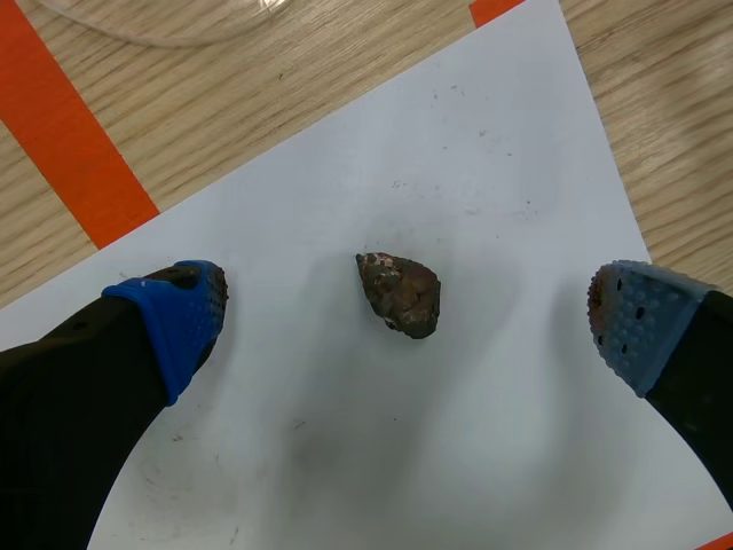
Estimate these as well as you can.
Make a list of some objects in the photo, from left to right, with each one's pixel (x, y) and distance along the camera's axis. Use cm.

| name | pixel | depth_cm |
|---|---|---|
| orange tape strip | [39, 105] | 11.2 |
| brown rock | [403, 292] | 10.8 |
| white paper sheet | [488, 163] | 12.6 |

